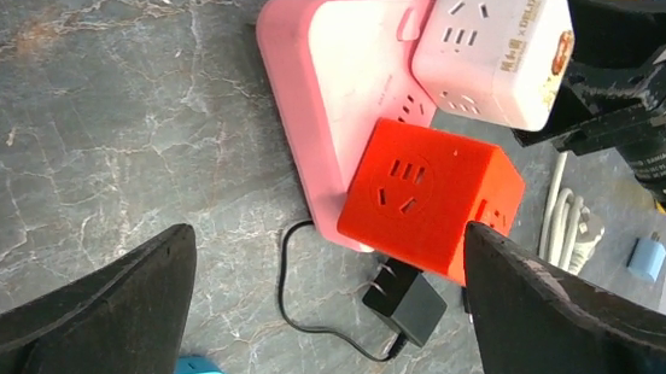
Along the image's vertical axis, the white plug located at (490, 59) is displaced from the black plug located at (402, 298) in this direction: up.
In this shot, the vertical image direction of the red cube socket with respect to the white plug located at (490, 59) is down.
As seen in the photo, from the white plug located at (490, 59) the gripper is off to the left.
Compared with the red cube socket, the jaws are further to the left in the image.
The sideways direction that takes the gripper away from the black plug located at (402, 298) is left.
